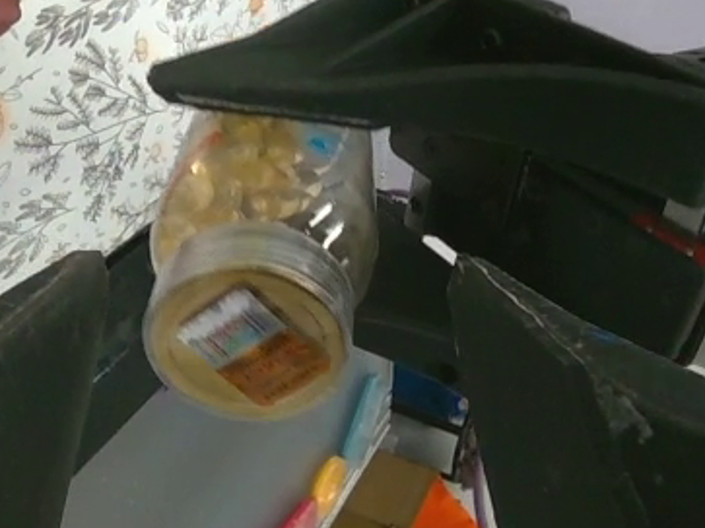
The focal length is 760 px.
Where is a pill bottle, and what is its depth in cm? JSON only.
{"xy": [267, 216], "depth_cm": 14.8}
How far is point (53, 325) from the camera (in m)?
0.114
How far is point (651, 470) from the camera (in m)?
0.066
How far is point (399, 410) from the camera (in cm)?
270.1
